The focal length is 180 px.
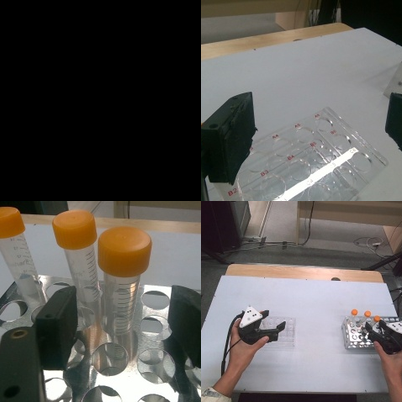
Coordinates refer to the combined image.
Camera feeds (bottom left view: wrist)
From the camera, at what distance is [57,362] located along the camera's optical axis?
0.077 meters

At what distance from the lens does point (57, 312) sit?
7.4 cm

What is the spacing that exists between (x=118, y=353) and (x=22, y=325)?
0.177 ft

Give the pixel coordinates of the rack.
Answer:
(162, 313)

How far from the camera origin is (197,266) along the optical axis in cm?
26.1

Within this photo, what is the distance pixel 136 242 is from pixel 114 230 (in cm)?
1.1

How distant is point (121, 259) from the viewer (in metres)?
0.066

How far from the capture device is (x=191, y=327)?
74mm

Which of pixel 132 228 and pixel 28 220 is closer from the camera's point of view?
pixel 132 228

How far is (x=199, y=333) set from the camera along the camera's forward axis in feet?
0.224

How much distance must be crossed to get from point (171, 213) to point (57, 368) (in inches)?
93.95

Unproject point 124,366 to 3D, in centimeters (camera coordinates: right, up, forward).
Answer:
(1.1, -2.8, 7.9)

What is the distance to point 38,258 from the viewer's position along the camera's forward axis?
12.04 inches

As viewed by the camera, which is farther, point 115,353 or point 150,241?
point 115,353

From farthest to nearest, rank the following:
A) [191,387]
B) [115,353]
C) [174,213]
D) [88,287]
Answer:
[174,213] → [88,287] → [115,353] → [191,387]

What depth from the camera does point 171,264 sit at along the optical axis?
0.270 metres

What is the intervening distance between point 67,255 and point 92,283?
2.4 cm

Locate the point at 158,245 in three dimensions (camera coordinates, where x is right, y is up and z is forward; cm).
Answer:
(10.1, 9.8, 31.0)
